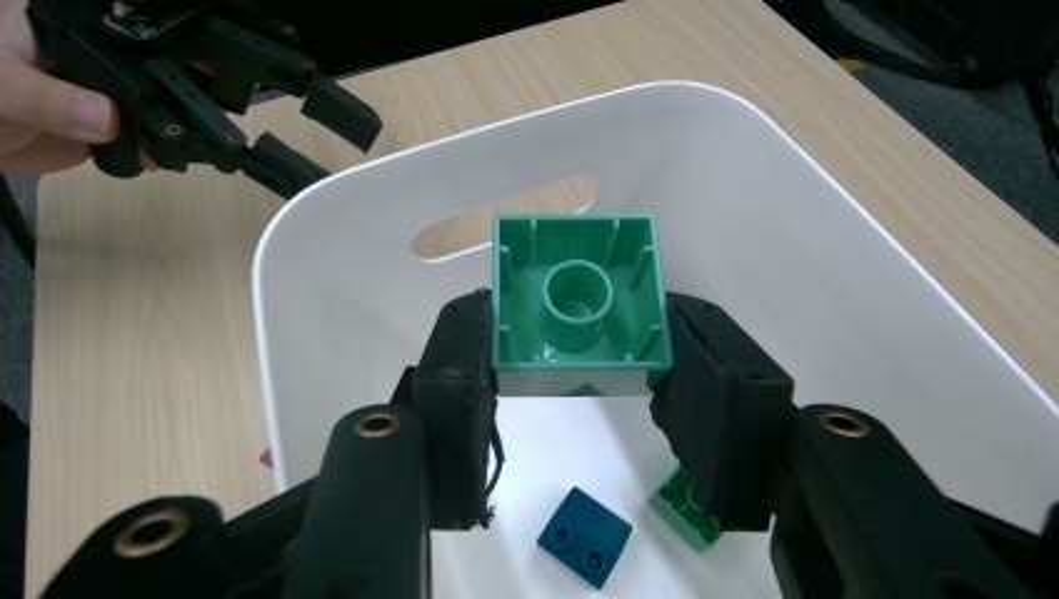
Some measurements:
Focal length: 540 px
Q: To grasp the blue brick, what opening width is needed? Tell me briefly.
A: Just about 3.2 cm.
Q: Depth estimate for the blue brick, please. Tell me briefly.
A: Roughly 22.8 cm from the viewpoint.
